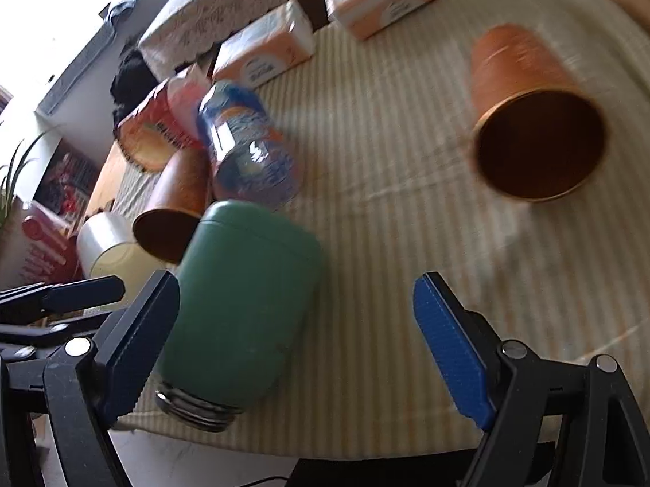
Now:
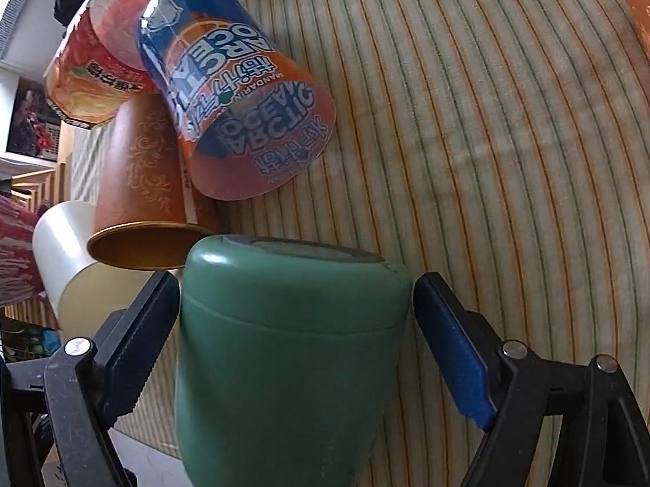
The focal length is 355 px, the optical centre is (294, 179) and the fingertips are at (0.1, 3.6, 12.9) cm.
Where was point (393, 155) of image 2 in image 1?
[333, 197]
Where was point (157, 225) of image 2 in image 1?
[187, 213]
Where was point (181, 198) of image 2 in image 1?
[203, 205]
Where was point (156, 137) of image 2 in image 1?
[196, 171]
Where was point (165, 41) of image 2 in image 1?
[214, 115]
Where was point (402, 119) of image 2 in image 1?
[342, 177]
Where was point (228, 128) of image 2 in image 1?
[241, 178]
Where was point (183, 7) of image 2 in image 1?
[227, 99]
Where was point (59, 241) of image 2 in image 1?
[95, 238]
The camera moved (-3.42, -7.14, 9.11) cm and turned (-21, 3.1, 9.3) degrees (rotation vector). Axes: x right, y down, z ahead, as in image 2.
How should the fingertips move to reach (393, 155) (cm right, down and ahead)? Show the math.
Match in image 1: (333, 197)
Lens distortion: small
With the camera's turn undone = (333, 197) rotated by (21, -3.1, -9.3) degrees = (307, 58)
Shift in y = 58 - 155 = -97 px
Pixels from centre = 58 - 179 = -121 px
Depth = (focal length × move down - pixels from centre × move ahead) / shift = (355 × (-7.14) - (-121) × 9.11) / (-97) = (-2534.7 - (-1102.31)) / (-97) = -1432.39 / (-97) = 14.8 cm
Right of the camera = (x - centre x) × depth / focal length = (393 - 294) × 14.8 / 355 = 4.1 cm
Down from the camera = (y - centre y) × depth / focal length = (155 - 179) × 14.8 / 355 = -1.0 cm
From the fingertips = (right, down, depth) - fingertips = (4.1, -1.0, 14.8) - (0.1, 3.6, 12.9) = (4.0, -4.6, 1.9) cm
Between the fingers? no
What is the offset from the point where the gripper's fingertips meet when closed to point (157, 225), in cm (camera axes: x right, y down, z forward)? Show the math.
Match in image 1: (187, 213)
Lens distortion: small
With the camera's turn undone = (187, 213) rotated by (21, -3.1, -9.3) degrees = (159, 100)
Shift in y = 100 - 225 = -125 px
Pixels from centre = 100 - 179 = -79 px
Depth = (focal length × move down - pixels from centre × move ahead) / shift = (355 × (-7.14) - (-79) × 9.11) / (-125) = (-2534.7 - (-719.69)) / (-125) = -1815.01 / (-125) = 14.5 cm
Right of the camera ≈ -6.0 cm
Down from the camera ≈ 2.0 cm
From the fingertips = (right, down, depth) - fingertips = (-6.0, 2.0, 14.5) - (0.1, 3.6, 12.9) = (-6.1, -1.6, 1.6) cm
Between the fingers? no
